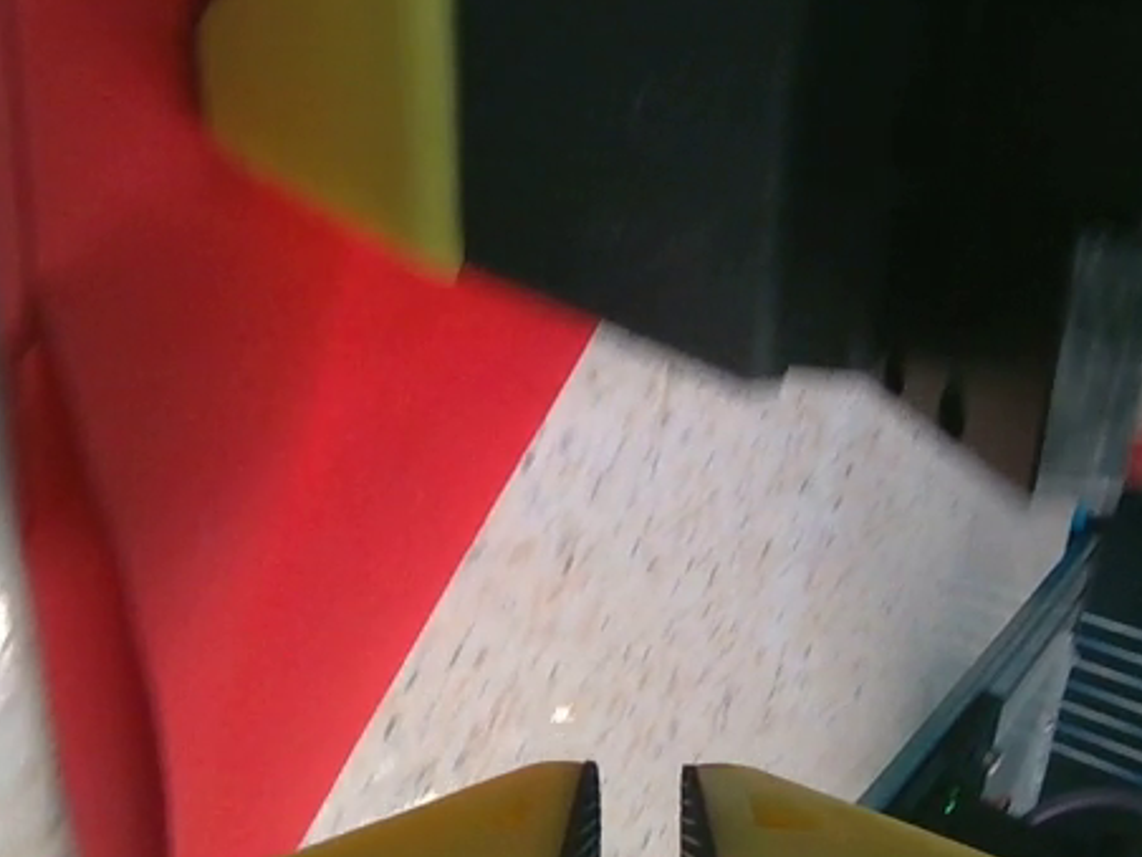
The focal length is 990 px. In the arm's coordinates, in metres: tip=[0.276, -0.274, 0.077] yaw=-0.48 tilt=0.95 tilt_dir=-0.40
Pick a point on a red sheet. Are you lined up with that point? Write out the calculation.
Red sheet: at (269, 425)
Going straight down, the gripper lands at: (232, 590)
Offset right in the picture ≈ 0.009 m
Offset up in the picture ≈ 0.022 m
Picture right, in the arm's axes = (cos(yaw), sin(yaw)) = (cos(-0.48), sin(-0.48)) = (0.887, -0.462)
Picture up, in the arm's axes = (-sin(yaw), cos(yaw)) = (0.462, 0.887)
Move = offset right · picture right + offset up · picture up = 0.009 · (0.887, -0.462) + 0.022 · (0.462, 0.887) = (0.018, 0.015) m
Target = tip + move = (0.276, -0.274) + (0.018, 0.015) = (0.294, -0.259) m
Length of the move = √(0.018² + 0.015²) = 0.023 m
Lined up (within 0.02 m)? 0.023 ≥ 0.02, so no
